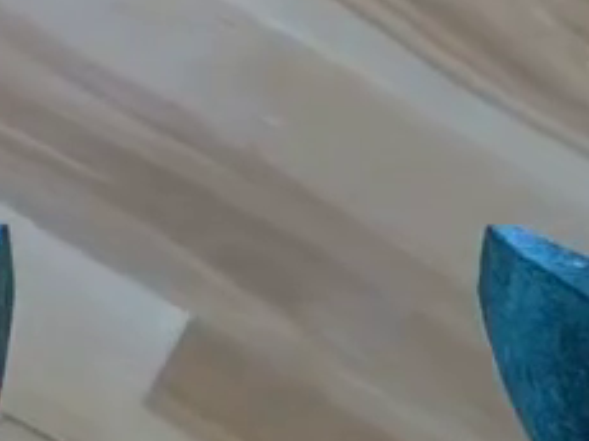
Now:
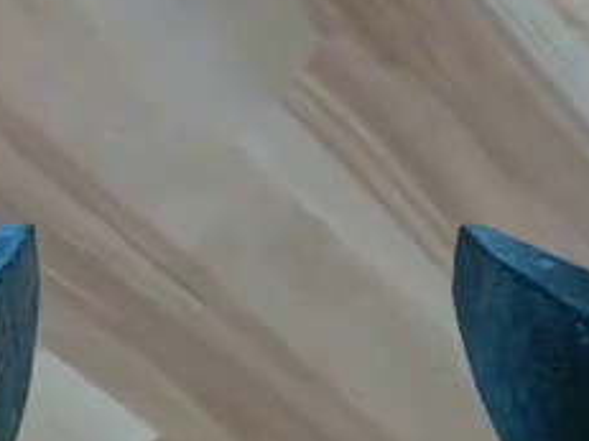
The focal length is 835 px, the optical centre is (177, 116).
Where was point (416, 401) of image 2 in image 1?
[458, 223]
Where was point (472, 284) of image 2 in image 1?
on the gripper
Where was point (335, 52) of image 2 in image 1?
out of view
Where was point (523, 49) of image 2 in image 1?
out of view
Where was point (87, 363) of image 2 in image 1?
[96, 242]
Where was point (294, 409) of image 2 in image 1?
[325, 258]
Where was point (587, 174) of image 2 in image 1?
out of view
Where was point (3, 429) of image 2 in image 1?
on the gripper
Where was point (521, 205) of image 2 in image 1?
out of view
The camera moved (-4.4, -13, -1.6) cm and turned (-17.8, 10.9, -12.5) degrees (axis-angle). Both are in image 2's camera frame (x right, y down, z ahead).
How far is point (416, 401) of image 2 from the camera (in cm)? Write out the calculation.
Same point in image 1: (458, 223)
Lens distortion: small
With the camera's turn undone = (458, 223) rotated by (17.8, -10.9, 12.5) degrees = (289, 3)
Disparity in y = 3 - 401 = -398 px
Pixels from centre = 3 - 116 = -113 px
Depth = (focal length · move down - pixels from centre · move ahead) / disparity = (835 · (-13) - (-113) · (-1.6)) / (-398) = (-10855 - 180.8) / (-398) = -11035.8 / (-398) = 27.7 cm
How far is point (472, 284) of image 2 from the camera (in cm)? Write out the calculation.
Same point in image 1: it moves with the camera, so can't triangulate
Depth ≈ 10.0 cm
